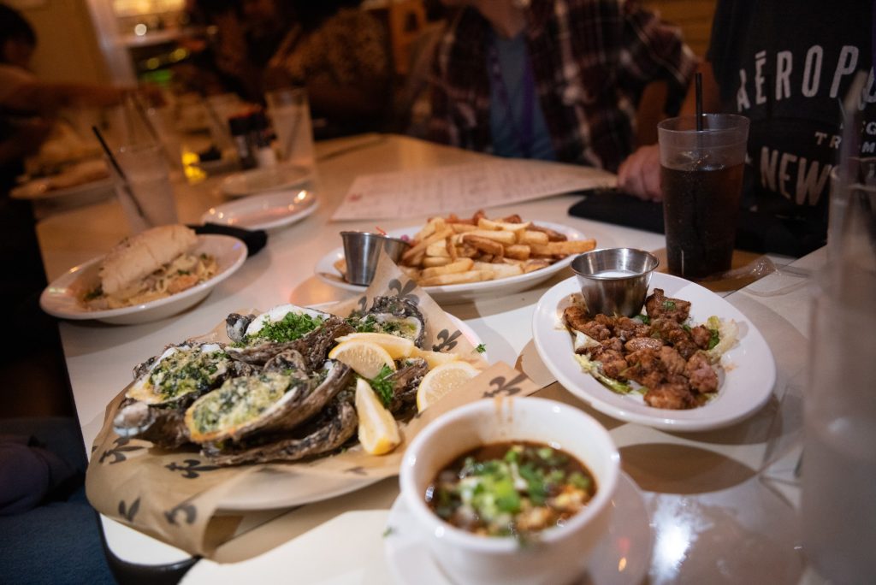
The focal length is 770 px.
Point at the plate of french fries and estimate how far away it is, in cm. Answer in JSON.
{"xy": [474, 257], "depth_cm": 78.3}
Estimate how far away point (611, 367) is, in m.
0.567
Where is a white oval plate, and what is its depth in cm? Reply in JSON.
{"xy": [458, 289], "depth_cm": 71.3}
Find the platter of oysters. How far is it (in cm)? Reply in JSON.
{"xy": [291, 386], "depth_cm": 53.7}
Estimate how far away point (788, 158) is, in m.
0.890
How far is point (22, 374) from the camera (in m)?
0.970
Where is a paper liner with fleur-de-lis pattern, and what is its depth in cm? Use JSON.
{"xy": [209, 486], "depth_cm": 50.9}
